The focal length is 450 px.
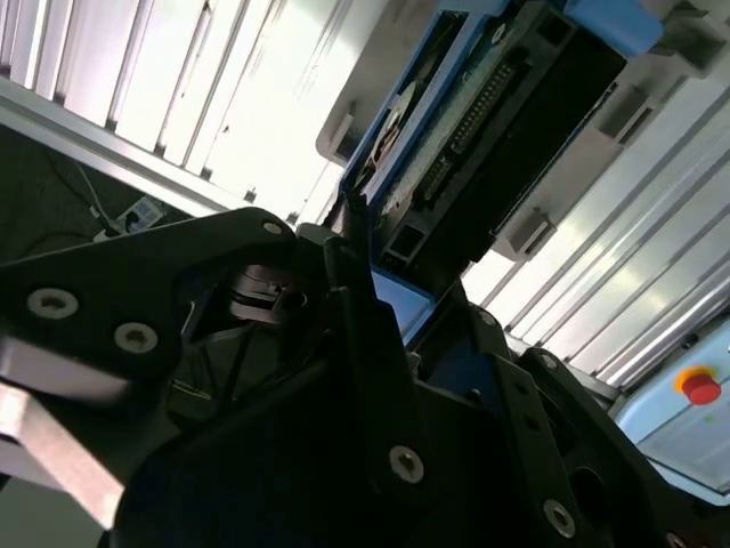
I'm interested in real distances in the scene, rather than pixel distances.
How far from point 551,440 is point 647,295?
0.42 metres

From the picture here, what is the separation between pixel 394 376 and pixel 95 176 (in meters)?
1.39

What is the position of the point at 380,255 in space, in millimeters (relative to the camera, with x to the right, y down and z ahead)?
(5, -4, 119)

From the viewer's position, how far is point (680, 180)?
372mm

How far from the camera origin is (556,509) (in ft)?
0.22

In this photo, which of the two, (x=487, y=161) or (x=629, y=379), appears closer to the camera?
(x=487, y=161)

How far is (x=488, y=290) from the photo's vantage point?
0.43 metres

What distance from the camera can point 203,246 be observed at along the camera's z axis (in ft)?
0.29

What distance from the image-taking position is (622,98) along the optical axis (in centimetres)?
33.1

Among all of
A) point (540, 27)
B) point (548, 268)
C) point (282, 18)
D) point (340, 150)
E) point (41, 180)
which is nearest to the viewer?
point (540, 27)

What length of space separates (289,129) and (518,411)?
315 mm

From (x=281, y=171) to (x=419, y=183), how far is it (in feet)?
0.92

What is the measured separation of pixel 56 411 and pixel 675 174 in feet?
1.45

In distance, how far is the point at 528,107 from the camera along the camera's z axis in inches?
3.92

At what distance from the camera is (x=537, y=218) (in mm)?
370

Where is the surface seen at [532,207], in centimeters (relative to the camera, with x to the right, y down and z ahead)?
(14.1, -5.4, 37.7)

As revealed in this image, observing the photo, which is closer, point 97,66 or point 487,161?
point 487,161

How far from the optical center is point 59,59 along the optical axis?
0.33 meters

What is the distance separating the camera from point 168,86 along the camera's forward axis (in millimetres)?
339

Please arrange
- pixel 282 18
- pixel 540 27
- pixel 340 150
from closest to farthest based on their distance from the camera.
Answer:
pixel 540 27 → pixel 282 18 → pixel 340 150

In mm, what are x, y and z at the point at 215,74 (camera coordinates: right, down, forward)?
(-110, -147, 335)

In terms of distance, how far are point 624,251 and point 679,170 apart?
79mm

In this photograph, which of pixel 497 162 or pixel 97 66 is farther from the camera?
pixel 97 66
